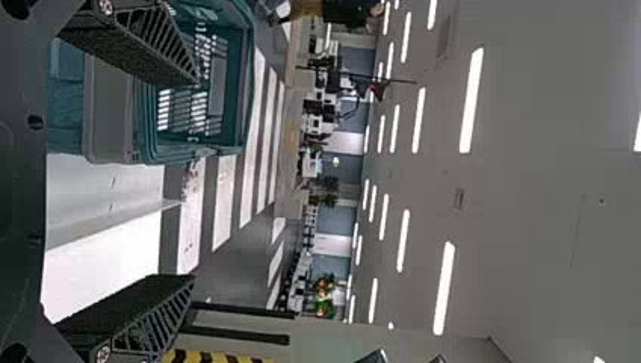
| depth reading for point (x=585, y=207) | 6.8 ft |
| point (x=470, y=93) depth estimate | 13.2 ft |
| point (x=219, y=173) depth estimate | 10.3 ft |
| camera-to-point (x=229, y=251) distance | 12.3 ft |
